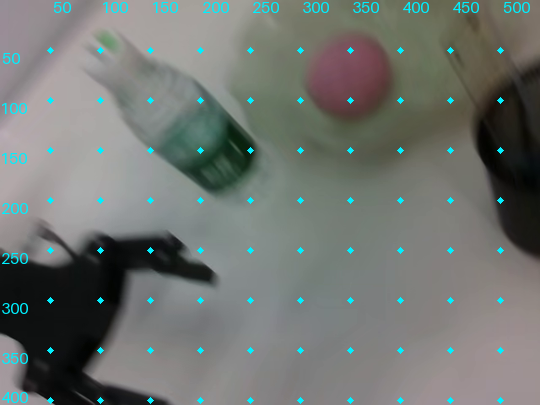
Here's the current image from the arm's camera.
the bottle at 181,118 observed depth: 340 millimetres
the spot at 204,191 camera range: 456 millimetres
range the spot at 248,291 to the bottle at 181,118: 139 millimetres
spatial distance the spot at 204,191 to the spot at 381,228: 170 millimetres
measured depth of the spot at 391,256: 350 millimetres
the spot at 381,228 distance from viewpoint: 362 millimetres
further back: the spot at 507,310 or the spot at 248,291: The spot at 248,291
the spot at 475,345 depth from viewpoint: 303 millimetres
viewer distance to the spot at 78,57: 672 millimetres
